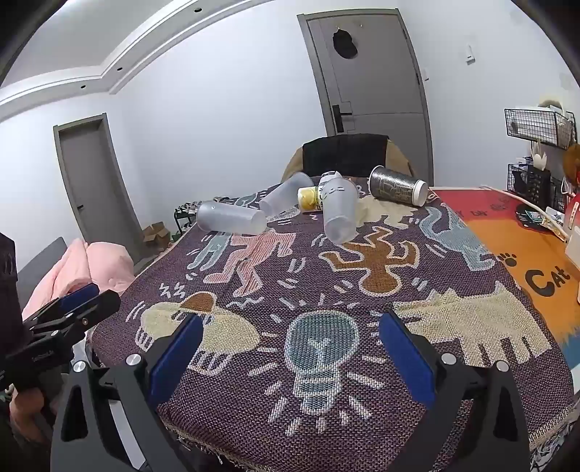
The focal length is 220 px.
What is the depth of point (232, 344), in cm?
23.9
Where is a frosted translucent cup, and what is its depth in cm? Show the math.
Location: (214, 217)
Edges: (230, 232), (232, 204)
Size in the image = √((232 - 230)² + (232 - 204)²) = 28 px
Real size ≈ 6.8 cm
Distance = focal length × real size / size in the image = 220 × 6.8 / 28 = 53.4 cm
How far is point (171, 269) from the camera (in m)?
0.442
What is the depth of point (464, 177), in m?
1.031
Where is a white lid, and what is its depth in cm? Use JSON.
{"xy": [419, 190], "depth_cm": 41.9}
